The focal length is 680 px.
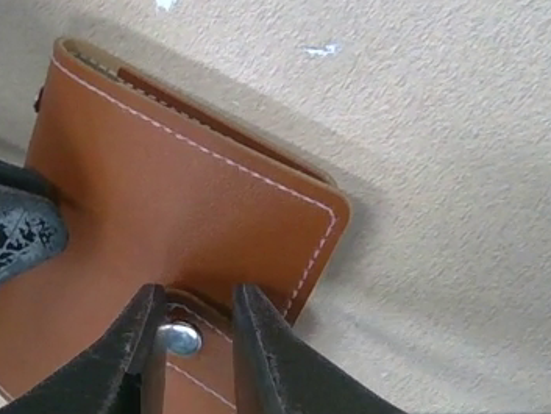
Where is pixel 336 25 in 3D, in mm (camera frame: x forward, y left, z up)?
(140, -12, 37)

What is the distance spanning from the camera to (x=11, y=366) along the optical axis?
18.6 centimetres

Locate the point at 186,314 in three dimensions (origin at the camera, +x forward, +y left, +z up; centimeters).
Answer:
(15.6, 2.1, -2.5)

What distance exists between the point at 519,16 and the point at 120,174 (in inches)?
3.45

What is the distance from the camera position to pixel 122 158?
0.15m

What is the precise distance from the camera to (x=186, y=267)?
156 millimetres

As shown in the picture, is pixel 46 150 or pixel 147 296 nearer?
pixel 147 296

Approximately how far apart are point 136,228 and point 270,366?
7.1cm

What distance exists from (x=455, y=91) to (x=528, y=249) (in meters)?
0.04

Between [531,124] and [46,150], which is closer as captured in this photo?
[531,124]

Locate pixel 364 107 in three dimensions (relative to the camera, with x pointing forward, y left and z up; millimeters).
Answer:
(144, -18, 21)

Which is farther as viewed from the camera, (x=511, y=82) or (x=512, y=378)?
(x=512, y=378)

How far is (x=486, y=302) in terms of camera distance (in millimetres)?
151

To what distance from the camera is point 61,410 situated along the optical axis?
76 millimetres

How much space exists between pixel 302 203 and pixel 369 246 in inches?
0.84

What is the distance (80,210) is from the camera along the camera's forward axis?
16.1 cm

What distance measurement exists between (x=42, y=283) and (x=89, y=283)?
1.5cm

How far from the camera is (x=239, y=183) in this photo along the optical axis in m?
0.14

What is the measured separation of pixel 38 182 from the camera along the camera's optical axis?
0.511ft

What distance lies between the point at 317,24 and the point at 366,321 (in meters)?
0.07

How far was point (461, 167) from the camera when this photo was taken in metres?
0.14
